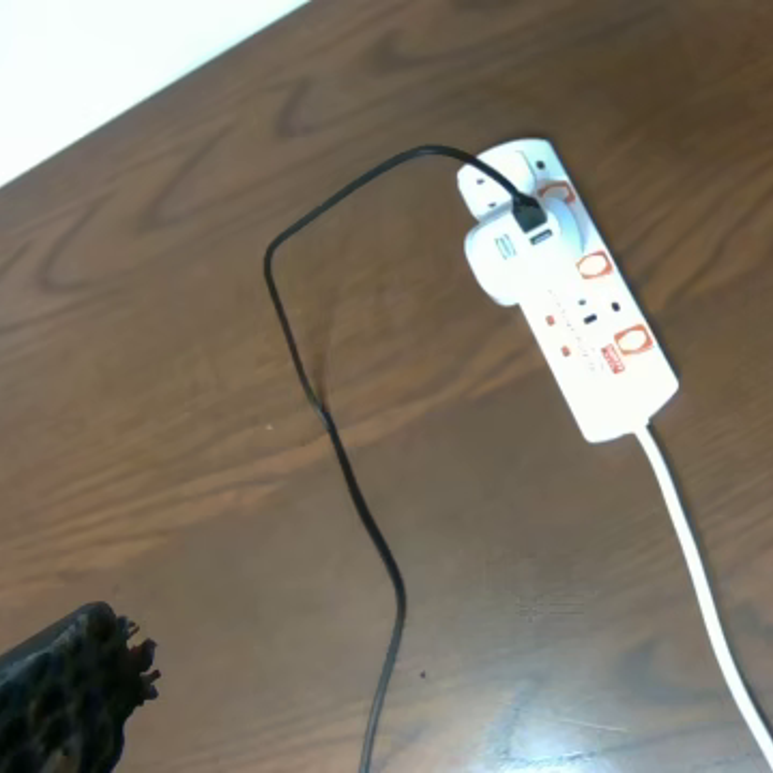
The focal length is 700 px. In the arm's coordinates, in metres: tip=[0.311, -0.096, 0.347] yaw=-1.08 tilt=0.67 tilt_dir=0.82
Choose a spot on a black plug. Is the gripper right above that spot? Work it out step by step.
Black plug: pixel (522, 211)
Where the gripper would land: (594, 552)
Offset right in the picture ≈ -0.033 m
Offset up in the picture ≈ 0.199 m
Picture right, in the arm's axes = (cos(yaw), sin(yaw)) = (cos(-1.08), sin(-1.08)) = (0.471, -0.882)
Picture up, in the arm's axes = (-sin(yaw), cos(yaw)) = (0.882, 0.471)
Move = offset right * picture right + offset up * picture up = -0.033 * (0.471, -0.882) + 0.199 * (0.882, 0.471) = (0.160, 0.123) m
New position = tip + move = (0.311, -0.096) + (0.160, 0.123) = (0.471, 0.027) m
Distance to move = sqrt(0.160^2 + 0.123^2) = 0.202 m
Lined up (within 0.02 m)? 0.202 >= 0.02, so no
